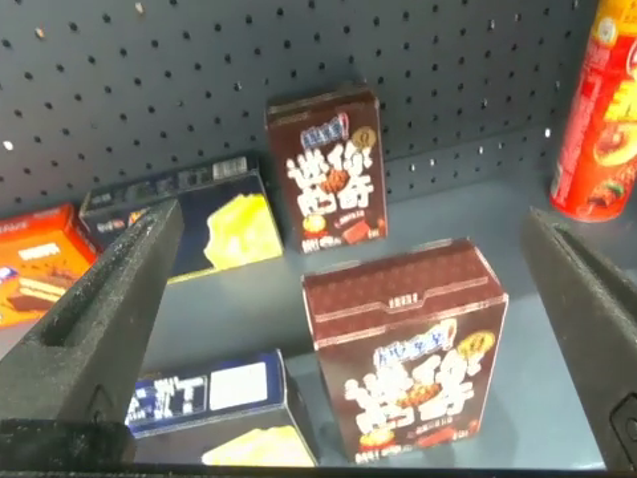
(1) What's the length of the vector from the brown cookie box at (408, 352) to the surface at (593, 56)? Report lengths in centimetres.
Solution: approx. 28.8 cm
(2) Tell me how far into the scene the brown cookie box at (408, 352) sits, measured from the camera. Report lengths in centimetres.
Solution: approx. 20.7 cm
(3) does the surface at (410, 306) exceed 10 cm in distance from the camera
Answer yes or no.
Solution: yes
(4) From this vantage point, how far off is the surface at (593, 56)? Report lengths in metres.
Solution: approx. 0.336 m
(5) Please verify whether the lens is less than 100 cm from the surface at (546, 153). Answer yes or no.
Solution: yes
